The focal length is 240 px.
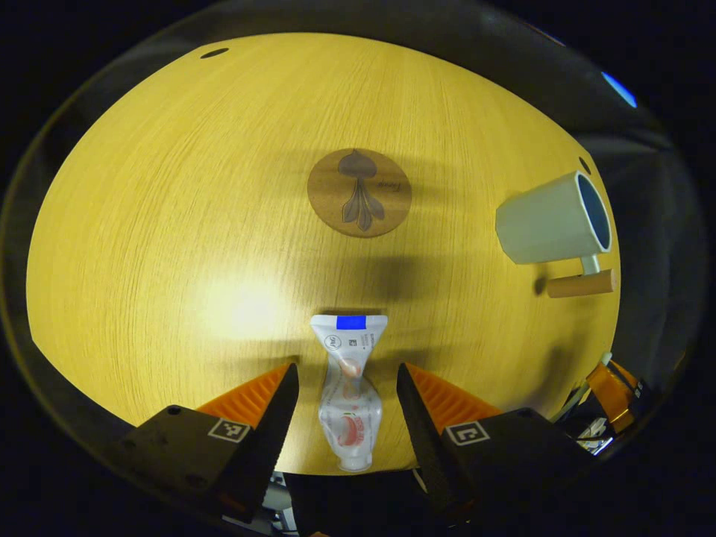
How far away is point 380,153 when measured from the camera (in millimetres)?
202

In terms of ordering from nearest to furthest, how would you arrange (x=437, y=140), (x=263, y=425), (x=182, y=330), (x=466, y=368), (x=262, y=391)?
(x=263, y=425) < (x=262, y=391) < (x=182, y=330) < (x=466, y=368) < (x=437, y=140)

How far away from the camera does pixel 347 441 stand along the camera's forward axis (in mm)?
129

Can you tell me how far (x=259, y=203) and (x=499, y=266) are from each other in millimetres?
238

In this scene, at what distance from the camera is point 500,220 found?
0.690ft

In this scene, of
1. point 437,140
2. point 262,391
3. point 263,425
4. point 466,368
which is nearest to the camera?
point 263,425

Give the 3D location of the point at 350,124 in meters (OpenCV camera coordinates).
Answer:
(-0.007, -0.163, 0.199)

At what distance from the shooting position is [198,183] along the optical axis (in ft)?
0.52

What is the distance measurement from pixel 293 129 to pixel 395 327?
223 millimetres

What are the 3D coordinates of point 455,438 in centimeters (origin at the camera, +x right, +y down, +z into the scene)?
(3.6, 7.0, 6.0)

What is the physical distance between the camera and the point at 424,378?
0.12 m

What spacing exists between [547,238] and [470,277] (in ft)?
0.28

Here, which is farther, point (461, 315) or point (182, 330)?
point (461, 315)

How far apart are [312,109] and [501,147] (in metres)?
0.26

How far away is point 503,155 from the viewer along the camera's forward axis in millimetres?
248

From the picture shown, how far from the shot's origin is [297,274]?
17.3cm

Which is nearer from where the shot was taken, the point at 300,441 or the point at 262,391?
the point at 262,391

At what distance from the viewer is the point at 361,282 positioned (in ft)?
0.60

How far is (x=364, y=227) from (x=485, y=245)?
130mm

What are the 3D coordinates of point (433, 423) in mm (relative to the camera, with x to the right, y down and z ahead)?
(33, 75, 79)

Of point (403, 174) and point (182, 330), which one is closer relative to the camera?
point (182, 330)

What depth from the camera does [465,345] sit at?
0.20 meters

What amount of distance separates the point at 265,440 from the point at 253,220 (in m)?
0.17
